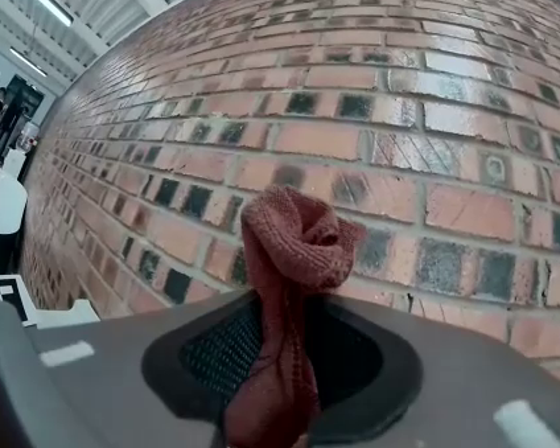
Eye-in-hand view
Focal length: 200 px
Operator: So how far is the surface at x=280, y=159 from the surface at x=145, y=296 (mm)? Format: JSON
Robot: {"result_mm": 297}
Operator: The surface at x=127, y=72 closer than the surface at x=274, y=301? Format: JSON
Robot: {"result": false}
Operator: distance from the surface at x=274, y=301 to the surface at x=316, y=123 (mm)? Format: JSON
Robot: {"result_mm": 230}
